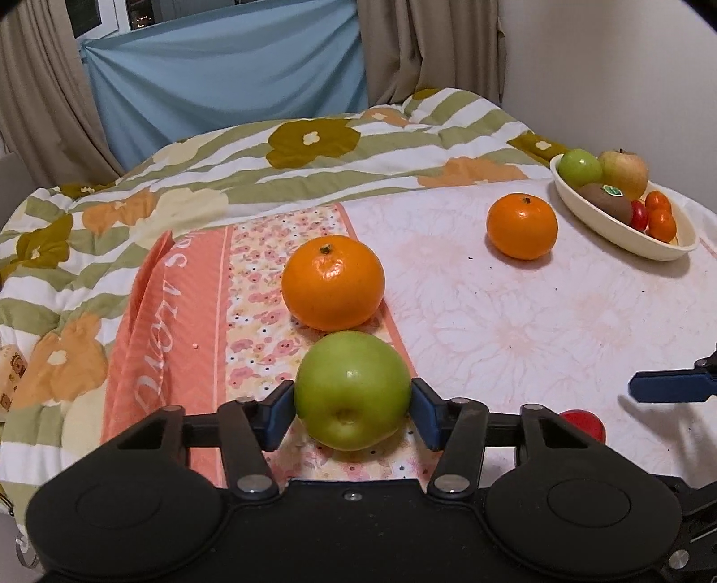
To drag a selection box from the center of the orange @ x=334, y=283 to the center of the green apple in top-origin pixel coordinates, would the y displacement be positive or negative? positive
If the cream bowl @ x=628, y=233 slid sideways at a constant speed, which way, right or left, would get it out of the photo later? left
